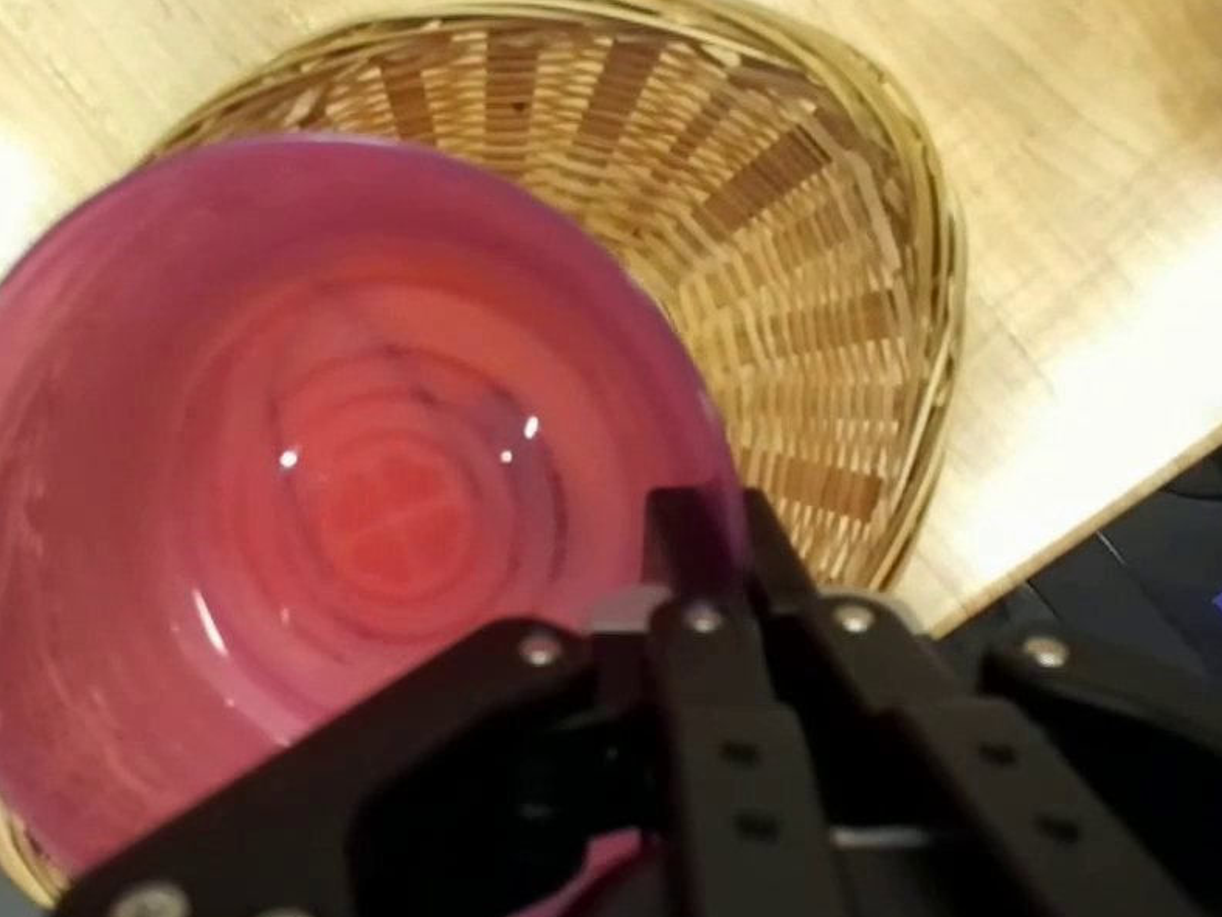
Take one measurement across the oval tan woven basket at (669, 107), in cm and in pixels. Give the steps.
Physical size ~ 12.4 cm
Opposite edges: (371, 18), (949, 384)
Apparent size = sqrt((949 - 371)**2 + (384 - 18)**2) = 684 px
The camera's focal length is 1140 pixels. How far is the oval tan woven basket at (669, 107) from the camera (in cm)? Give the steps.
Distance from the camera = focal length * physical size / apparent size = 1140 * 12.4 / 684 = 20.7 cm
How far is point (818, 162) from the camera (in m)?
0.206
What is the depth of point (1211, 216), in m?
0.255
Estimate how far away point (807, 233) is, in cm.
22.3
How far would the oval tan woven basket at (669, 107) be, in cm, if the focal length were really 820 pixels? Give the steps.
Distance from the camera = focal length * physical size / apparent size = 820 * 12.4 / 684 = 14.9 cm
